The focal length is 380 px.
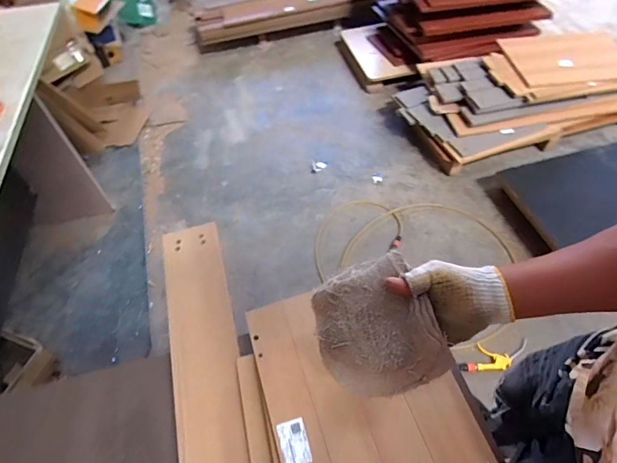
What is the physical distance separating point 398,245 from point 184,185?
40.29 inches

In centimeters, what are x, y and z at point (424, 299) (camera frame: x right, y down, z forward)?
(13.5, 8.0, 44.2)

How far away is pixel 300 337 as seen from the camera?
631 millimetres

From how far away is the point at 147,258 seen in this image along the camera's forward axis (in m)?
1.566

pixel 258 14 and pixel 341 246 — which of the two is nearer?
pixel 341 246

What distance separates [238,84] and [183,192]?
2.547 feet

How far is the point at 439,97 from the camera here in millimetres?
1710

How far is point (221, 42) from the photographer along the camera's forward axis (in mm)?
2253

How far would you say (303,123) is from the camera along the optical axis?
2014mm

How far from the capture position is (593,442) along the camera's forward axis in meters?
0.360

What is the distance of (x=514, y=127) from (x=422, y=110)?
1.323 feet

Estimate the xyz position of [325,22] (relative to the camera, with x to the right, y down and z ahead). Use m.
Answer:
(0.107, -1.291, 2.337)

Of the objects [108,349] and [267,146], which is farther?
[267,146]

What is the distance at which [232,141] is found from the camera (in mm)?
1959

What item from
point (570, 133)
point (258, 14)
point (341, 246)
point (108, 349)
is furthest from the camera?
point (258, 14)

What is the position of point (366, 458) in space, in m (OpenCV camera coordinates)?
(0.081, 0.319, 0.532)

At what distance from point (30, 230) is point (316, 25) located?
75.12 inches

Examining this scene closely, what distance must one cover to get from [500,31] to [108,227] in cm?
209.0

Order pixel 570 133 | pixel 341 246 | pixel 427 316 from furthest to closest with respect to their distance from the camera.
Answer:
pixel 570 133, pixel 341 246, pixel 427 316

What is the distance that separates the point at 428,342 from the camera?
43.1cm

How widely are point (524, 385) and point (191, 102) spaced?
1.988 meters

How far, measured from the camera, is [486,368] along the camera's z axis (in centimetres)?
126.4
